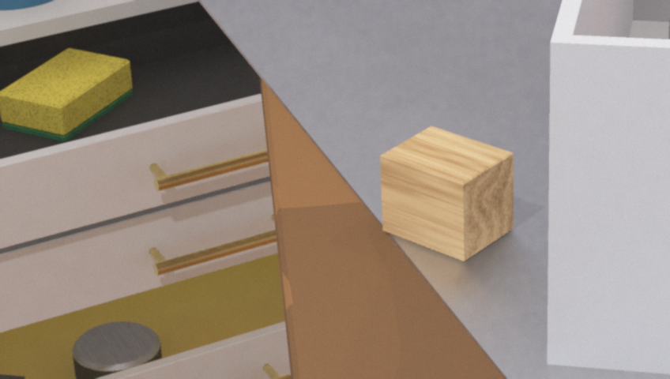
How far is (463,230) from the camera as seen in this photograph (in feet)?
2.33

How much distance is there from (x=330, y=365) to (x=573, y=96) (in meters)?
0.13

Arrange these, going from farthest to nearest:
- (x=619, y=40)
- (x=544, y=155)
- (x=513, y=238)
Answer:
1. (x=544, y=155)
2. (x=513, y=238)
3. (x=619, y=40)

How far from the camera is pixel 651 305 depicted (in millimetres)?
635

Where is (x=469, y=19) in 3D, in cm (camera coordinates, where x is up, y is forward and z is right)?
(8.2, 92.1, 6.5)

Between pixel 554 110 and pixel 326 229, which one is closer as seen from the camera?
pixel 554 110

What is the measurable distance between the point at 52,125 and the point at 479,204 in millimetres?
1024

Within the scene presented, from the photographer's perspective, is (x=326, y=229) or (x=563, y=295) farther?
(x=326, y=229)

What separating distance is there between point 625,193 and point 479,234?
11.1cm

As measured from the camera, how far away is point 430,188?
714 millimetres

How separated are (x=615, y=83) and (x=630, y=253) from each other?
2.43 inches

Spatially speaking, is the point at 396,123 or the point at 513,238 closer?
the point at 513,238

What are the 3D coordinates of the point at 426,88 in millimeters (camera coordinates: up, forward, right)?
(45, 854, 41)

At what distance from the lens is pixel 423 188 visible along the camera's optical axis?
2.350 feet

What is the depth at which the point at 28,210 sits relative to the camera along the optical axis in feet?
5.02

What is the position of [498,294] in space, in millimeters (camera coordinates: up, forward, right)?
(-38, 696, 59)

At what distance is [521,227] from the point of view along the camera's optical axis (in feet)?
2.42

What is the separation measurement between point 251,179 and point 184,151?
0.234 feet

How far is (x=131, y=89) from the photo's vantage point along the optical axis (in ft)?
5.81

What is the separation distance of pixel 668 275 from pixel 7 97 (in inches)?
45.35

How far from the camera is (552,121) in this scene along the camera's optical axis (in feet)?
2.00

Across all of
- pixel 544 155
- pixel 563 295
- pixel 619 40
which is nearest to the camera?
pixel 619 40

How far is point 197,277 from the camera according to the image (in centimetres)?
201.1
